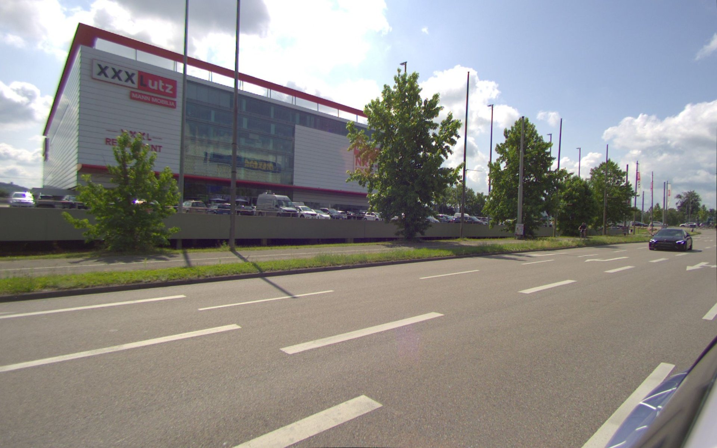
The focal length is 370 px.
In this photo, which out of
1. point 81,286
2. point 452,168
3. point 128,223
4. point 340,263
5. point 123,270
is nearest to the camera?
point 81,286

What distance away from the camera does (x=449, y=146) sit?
22.6 metres

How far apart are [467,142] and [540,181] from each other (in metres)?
11.3

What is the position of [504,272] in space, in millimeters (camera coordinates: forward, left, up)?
(11310, -4601, -1543)

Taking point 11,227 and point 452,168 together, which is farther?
point 452,168

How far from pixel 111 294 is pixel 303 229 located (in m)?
16.3

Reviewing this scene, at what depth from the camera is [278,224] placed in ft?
73.8

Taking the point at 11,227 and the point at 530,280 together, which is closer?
the point at 530,280

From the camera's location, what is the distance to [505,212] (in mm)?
33085

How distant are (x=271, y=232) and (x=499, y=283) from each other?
1565 centimetres

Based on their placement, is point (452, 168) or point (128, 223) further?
point (452, 168)

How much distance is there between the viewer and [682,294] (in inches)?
316

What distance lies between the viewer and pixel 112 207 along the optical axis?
12666 millimetres

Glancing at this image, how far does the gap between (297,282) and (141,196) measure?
24.7 ft

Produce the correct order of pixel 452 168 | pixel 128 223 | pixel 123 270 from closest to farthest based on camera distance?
pixel 123 270
pixel 128 223
pixel 452 168

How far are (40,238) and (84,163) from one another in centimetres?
5372

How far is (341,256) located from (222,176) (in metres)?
66.9

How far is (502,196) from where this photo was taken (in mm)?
33755

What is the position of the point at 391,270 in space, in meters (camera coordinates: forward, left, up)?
(11.63, -1.20, -1.52)

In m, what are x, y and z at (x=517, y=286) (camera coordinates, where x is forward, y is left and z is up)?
(8.78, -3.89, -1.51)

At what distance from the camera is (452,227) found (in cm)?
3503

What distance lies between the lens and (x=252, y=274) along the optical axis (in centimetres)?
984

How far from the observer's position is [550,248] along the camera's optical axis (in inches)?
872
